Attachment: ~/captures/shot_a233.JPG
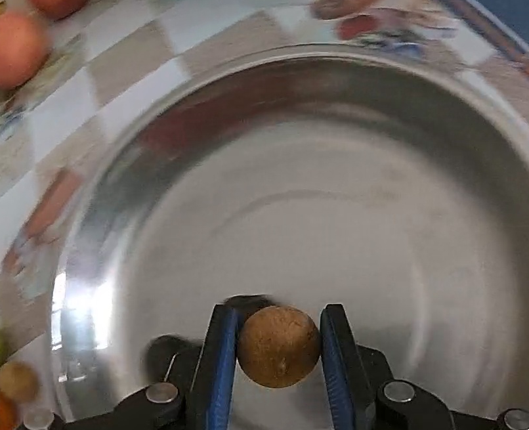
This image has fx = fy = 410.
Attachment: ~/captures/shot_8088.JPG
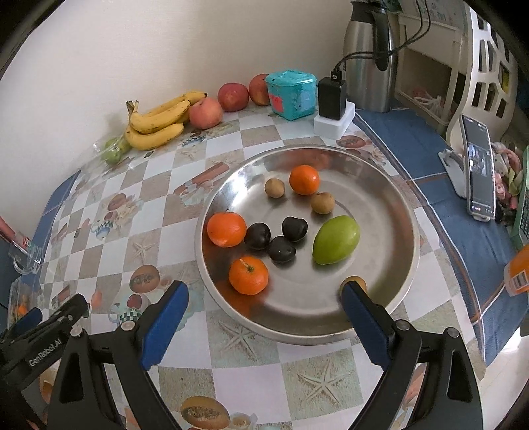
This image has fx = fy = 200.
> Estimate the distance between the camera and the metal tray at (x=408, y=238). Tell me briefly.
Maybe 0.168 m.
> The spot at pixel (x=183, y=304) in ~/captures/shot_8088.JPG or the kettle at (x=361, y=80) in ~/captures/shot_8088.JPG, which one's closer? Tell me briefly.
The spot at pixel (x=183, y=304) in ~/captures/shot_8088.JPG.
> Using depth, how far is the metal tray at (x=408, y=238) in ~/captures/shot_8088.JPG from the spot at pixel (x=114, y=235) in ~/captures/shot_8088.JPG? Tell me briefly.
Estimated: 0.412 m.
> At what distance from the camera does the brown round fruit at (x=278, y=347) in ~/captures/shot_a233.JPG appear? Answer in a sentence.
The brown round fruit at (x=278, y=347) in ~/captures/shot_a233.JPG sits about 0.112 m away.
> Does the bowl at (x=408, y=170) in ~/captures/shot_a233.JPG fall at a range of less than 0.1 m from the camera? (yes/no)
no
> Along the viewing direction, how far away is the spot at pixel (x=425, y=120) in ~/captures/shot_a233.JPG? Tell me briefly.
Roughly 0.163 m.
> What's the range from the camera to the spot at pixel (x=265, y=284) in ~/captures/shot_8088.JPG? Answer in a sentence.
Its depth is about 0.182 m.
